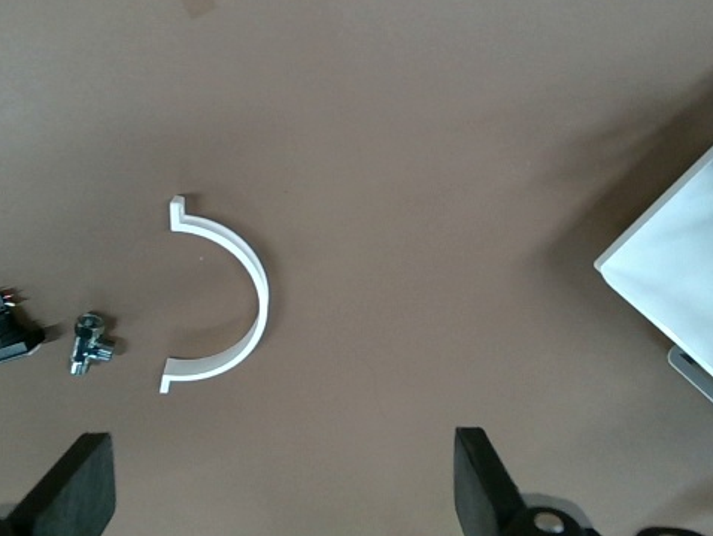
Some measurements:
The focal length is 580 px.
Question: How far left/right must the TCP travel to sit in line with the curved bracket @ (261, 294)? Answer in mm. Roughly is fine. Return JSON. Use signs: + is right.
Answer: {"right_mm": -46}

Question: Say the depth of the curved bracket @ (261, 294). Answer in mm. Roughly is fine. Return JSON.
Answer: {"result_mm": 521}

